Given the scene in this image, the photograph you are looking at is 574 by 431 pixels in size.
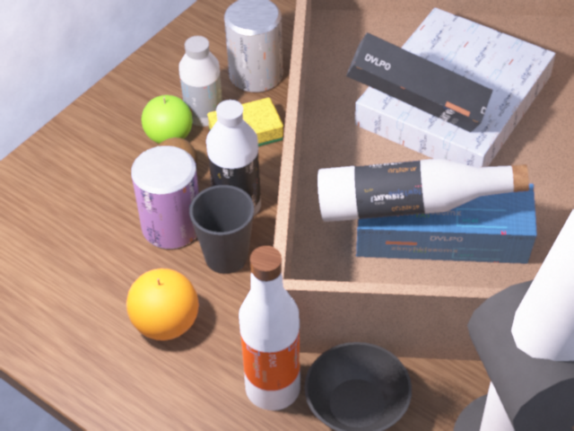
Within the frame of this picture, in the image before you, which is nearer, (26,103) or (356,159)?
(356,159)

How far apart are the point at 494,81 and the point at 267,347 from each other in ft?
1.805

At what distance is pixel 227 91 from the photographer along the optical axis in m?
1.563

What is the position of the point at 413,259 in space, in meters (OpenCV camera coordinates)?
(0.152, 0.053, 1.368)

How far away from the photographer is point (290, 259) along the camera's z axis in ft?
4.383

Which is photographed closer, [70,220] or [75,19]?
[70,220]

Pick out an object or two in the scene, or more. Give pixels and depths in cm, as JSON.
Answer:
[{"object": "bowl", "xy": [358, 388], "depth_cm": 125.5}, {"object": "bottle", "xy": [411, 188], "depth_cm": 126.5}]

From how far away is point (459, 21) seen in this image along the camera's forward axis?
5.174 feet

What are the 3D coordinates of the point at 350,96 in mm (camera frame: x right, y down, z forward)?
(85, -160, 1547)

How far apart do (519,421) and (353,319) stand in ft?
0.868

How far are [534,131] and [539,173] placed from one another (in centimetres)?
7.4

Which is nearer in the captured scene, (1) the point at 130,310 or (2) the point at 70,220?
(1) the point at 130,310

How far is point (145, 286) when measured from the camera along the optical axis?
4.147ft

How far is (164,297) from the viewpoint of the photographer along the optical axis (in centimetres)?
125.5

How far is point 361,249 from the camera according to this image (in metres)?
1.355

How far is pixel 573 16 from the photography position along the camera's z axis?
1.635 m

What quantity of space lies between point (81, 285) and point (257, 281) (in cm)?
34.1

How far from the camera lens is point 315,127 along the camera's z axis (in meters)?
1.512
